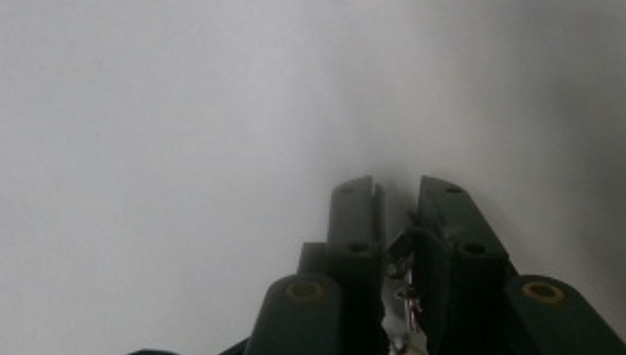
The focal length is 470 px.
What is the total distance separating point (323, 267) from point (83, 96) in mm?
86

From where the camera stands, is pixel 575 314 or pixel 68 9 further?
pixel 68 9

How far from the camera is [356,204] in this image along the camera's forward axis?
9.0 centimetres

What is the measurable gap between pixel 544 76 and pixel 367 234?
0.067 meters

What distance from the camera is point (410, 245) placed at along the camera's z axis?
0.306ft

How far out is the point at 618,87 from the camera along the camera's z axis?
110 millimetres

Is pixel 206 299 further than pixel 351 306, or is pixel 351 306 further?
pixel 206 299

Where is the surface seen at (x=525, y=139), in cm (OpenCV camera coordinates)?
(5.2, -0.9, 11.3)

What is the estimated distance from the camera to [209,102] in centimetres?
12.4

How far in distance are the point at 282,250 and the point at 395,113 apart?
4.5cm

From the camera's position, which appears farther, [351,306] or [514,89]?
[514,89]

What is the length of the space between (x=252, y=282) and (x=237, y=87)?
0.165ft

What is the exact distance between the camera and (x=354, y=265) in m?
0.076

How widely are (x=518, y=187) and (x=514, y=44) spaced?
1.38 inches

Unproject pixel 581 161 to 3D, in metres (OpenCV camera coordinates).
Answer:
(0.066, -0.004, 0.111)

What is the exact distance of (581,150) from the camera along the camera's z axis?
111 mm

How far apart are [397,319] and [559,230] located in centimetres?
4.9

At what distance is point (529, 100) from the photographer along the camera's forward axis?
0.113m

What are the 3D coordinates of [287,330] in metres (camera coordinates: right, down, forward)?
(-0.003, 0.021, 0.063)

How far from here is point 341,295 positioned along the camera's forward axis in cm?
7.1

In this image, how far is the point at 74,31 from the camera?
0.129 metres
